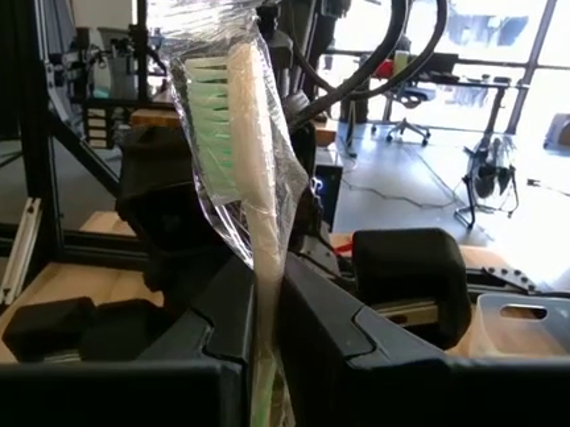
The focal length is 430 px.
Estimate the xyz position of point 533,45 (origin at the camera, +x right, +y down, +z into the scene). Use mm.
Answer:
(2218, -1516, 4094)

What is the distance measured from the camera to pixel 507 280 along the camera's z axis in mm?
696

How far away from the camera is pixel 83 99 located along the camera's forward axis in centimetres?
162.8

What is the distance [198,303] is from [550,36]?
483.9 centimetres

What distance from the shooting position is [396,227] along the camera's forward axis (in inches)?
114.57

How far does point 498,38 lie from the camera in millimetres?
4129

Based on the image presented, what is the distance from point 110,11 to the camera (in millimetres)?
3317

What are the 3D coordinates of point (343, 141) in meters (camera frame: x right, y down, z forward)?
(0.575, -0.728, 4.420)

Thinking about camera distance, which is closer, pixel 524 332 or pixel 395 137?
pixel 524 332

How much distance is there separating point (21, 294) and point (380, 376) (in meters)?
0.62

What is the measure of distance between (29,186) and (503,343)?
658mm

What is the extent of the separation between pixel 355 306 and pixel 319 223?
0.58 m

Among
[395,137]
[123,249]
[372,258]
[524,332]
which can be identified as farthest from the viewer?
[395,137]

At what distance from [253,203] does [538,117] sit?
4.73 meters

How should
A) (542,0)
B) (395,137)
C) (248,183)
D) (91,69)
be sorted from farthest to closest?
(395,137)
(542,0)
(91,69)
(248,183)

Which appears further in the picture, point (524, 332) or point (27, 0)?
point (524, 332)

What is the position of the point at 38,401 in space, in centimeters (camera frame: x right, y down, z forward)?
(-2.0, 1.5, 3.2)

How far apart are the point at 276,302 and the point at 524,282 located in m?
0.71

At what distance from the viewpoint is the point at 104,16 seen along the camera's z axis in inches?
131.29

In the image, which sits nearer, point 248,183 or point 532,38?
point 248,183

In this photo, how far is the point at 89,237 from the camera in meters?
0.67

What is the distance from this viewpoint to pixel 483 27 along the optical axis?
4.12 metres

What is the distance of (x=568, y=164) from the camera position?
3.90 m
